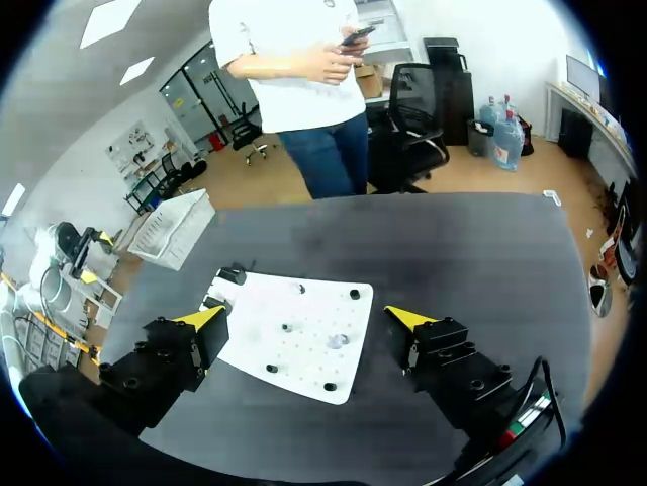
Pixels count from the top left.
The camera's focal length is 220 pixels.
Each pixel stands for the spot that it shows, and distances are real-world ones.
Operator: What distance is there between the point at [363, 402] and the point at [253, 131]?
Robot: 299.4 cm
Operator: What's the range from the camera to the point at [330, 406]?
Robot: 18.7 cm
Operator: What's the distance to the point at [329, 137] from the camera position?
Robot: 58.6 cm
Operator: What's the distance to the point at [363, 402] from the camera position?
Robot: 17.8 cm
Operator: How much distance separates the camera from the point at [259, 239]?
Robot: 43.2 cm
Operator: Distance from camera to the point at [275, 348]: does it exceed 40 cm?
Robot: No
